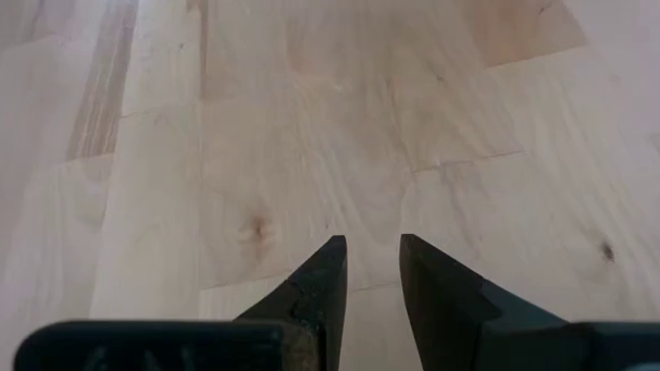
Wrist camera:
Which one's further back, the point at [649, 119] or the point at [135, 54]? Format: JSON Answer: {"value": "point at [135, 54]"}
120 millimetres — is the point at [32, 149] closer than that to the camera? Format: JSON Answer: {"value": false}
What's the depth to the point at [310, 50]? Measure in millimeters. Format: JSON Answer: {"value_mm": 184}
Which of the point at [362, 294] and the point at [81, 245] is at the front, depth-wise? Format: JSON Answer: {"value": "point at [362, 294]"}
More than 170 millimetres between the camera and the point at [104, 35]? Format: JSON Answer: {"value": true}
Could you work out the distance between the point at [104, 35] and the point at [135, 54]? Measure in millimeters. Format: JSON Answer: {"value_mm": 33}
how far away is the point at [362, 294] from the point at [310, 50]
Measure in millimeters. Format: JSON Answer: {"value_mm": 126}
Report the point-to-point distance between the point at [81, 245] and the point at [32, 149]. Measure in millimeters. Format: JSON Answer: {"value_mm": 72}
